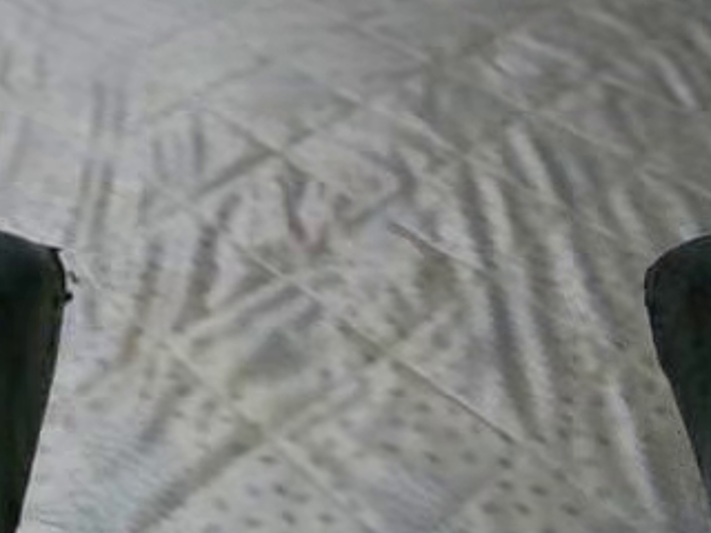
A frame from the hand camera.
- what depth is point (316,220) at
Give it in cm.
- 63 cm
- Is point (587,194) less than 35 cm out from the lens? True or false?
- false
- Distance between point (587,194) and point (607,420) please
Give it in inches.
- 8 in
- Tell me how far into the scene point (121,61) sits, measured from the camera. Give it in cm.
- 76 cm
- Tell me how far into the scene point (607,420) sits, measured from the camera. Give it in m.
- 0.52 m
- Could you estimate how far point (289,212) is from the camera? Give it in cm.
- 63 cm
